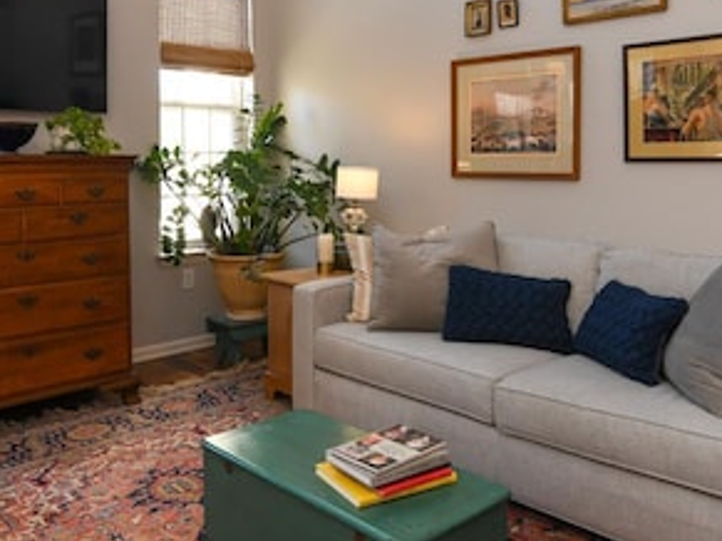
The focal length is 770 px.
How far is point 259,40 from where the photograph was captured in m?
5.07

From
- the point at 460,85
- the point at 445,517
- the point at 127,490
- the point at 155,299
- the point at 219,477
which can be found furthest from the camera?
the point at 155,299

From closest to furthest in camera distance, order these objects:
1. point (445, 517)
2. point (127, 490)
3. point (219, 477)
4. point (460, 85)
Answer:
point (445, 517)
point (219, 477)
point (127, 490)
point (460, 85)

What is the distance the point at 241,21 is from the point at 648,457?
3.86 metres

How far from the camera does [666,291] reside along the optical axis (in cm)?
293

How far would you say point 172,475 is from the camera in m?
3.00

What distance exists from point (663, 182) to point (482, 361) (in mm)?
1165

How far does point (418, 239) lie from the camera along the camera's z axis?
3.44m

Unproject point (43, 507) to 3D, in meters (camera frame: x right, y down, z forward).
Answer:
(-1.13, 0.84, 2.71)

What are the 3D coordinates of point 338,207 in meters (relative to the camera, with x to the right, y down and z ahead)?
(-0.14, -0.39, 4.68)

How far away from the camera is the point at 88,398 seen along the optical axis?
3895 millimetres

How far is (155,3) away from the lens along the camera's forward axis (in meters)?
4.55

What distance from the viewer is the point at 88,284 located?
3643 mm

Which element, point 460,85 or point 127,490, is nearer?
point 127,490

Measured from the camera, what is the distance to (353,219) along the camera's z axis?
4142mm

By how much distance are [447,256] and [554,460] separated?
1.09 m

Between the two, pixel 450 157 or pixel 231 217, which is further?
pixel 231 217

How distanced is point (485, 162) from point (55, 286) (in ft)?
7.15

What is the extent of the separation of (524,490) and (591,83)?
6.12 feet

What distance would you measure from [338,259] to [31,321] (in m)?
1.77

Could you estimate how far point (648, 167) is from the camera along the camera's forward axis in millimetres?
3338

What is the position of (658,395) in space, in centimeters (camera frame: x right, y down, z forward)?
(93, 39, 245)

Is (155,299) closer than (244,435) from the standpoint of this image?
No
